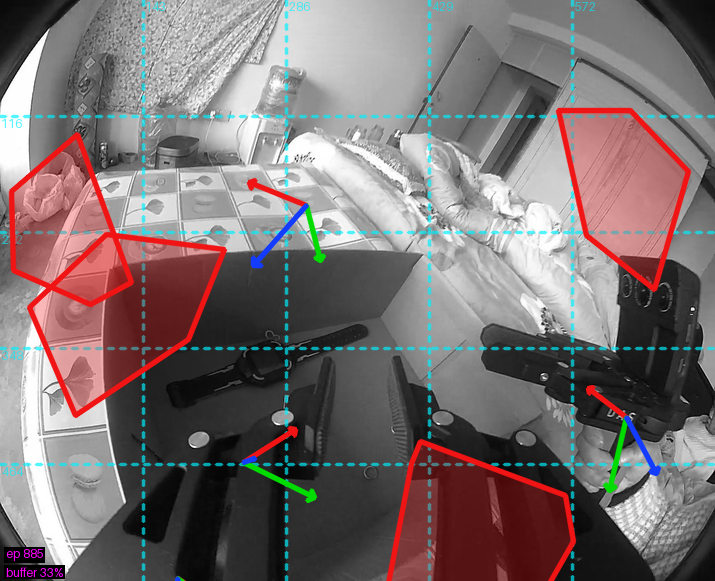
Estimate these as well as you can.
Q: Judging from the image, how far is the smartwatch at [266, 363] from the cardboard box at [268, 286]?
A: 0.069 metres
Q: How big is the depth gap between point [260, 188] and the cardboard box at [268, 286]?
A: 0.262 metres
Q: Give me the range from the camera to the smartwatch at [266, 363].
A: 0.231 metres
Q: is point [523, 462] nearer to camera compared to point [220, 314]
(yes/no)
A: yes
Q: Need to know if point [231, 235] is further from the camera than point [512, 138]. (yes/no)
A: no
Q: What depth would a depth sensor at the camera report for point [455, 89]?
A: 1.952 metres
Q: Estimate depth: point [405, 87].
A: 1.807 metres
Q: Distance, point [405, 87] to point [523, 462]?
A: 2.594 metres
